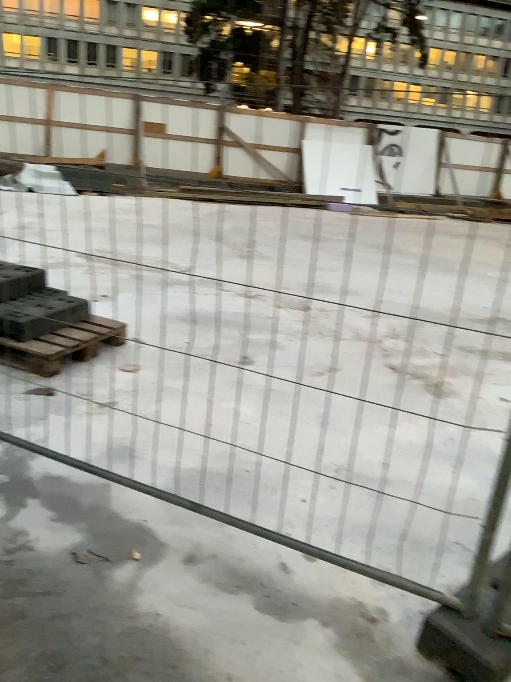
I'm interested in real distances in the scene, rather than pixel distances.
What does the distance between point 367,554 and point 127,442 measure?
1.27 meters

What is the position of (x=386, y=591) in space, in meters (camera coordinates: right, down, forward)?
(0.47, 0.92, 2.01)

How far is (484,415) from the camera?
3.35 meters

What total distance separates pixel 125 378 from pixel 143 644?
1991 mm

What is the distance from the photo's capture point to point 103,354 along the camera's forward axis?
3869 millimetres

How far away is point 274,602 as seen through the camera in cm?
191

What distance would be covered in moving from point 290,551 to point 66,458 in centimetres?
108

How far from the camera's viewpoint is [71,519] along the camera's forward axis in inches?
86.7

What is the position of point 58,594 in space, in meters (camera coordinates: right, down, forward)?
(-0.64, 0.86, 1.86)

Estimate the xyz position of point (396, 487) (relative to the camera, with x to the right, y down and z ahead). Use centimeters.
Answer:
(67, 72, 265)

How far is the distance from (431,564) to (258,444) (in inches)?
40.0

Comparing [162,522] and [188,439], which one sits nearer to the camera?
[162,522]

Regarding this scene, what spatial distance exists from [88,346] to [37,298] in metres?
0.58

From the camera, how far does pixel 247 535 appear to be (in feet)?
7.19

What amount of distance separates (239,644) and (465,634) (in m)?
0.69

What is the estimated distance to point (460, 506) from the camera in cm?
252

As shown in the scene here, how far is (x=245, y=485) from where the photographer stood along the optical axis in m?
2.55

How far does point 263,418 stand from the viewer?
314 centimetres

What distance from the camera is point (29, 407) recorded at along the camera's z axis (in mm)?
3066
